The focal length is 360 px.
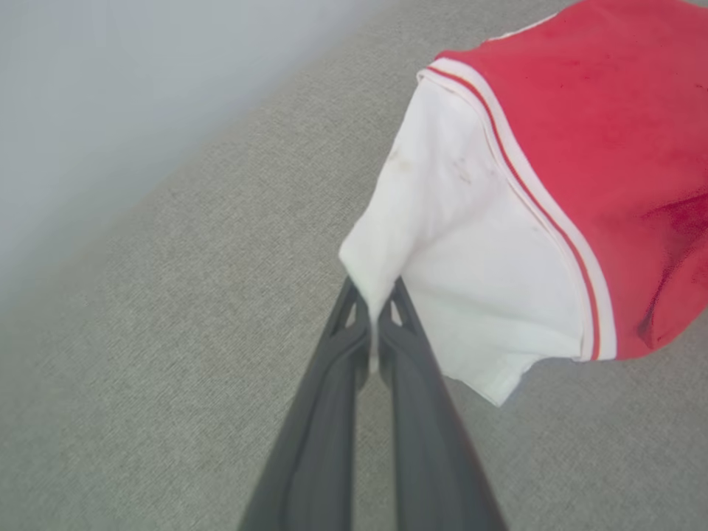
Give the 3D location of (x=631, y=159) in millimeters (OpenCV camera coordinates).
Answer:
(139, -53, 166)

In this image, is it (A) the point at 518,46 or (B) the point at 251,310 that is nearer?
(A) the point at 518,46

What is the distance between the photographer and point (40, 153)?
0.38 meters

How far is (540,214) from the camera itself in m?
0.15

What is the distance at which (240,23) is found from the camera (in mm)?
426

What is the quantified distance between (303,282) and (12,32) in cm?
33.3

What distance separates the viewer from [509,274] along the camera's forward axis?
0.470 ft

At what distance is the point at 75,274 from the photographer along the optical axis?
29.0cm

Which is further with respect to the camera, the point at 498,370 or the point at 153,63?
the point at 153,63

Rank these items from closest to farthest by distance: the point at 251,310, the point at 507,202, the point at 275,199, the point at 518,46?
the point at 507,202 → the point at 518,46 → the point at 251,310 → the point at 275,199

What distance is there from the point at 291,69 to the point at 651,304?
1.683 ft

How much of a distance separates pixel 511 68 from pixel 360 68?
18.2 cm

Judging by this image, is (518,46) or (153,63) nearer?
(518,46)

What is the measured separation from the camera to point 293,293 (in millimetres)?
233

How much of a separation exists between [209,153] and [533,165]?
258mm

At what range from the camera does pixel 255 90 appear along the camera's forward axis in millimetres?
495

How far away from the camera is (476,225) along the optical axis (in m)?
0.14

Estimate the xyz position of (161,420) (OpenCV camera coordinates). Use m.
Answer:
(-0.113, 0.091, 0.221)

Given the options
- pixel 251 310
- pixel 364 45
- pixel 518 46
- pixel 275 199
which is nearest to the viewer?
pixel 518 46

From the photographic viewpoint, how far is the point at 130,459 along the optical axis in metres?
0.22

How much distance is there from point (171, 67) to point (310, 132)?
0.24 metres

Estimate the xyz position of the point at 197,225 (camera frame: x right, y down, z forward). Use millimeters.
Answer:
(-115, -30, 276)

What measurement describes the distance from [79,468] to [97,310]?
101 millimetres
